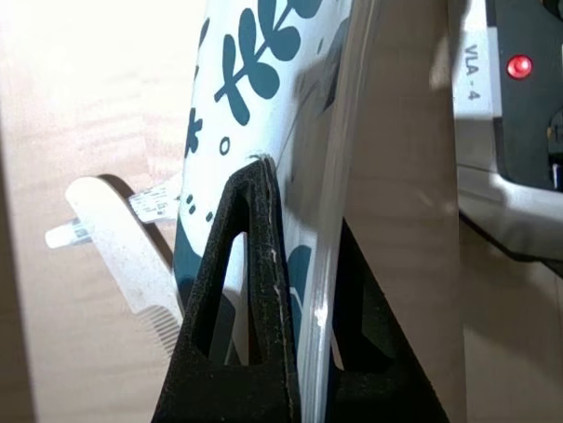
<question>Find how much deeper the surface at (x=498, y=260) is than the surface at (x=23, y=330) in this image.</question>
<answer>66.0 cm.</answer>
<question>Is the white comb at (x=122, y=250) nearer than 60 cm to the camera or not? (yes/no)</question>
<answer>Yes.</answer>
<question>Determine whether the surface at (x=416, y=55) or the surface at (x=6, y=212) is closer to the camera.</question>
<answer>The surface at (x=416, y=55).</answer>
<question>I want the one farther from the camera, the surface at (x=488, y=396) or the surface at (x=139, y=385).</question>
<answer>The surface at (x=488, y=396).</answer>
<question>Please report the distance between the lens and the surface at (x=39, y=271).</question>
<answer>28.6 cm.</answer>
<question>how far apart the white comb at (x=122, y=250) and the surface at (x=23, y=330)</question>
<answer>8.0 cm.</answer>
